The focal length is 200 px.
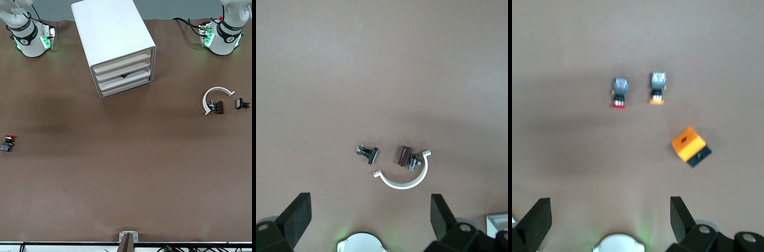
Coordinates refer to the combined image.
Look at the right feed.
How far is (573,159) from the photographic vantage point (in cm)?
60.2

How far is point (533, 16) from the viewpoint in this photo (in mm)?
464

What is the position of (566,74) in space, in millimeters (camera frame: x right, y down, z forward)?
(-187, -135, 516)

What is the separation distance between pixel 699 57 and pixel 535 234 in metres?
0.53

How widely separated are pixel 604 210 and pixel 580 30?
0.55 m

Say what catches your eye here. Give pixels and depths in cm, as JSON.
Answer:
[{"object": "yellow button", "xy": [657, 87], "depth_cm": 52.3}]

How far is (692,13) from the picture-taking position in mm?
496

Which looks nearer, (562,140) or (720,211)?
(562,140)

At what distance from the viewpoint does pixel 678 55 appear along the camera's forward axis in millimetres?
526

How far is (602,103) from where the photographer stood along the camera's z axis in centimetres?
55.1

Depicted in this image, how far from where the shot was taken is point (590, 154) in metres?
0.60

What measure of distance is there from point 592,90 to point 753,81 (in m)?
0.44

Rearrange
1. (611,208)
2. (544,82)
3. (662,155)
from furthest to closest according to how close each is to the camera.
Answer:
(611,208), (662,155), (544,82)

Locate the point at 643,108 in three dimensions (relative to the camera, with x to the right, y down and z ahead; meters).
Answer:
(0.013, -0.049, 0.566)

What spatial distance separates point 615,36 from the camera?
49.7 centimetres

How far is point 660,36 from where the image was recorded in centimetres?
50.6

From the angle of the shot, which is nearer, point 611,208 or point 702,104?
point 702,104

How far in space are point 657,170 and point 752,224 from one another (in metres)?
0.42
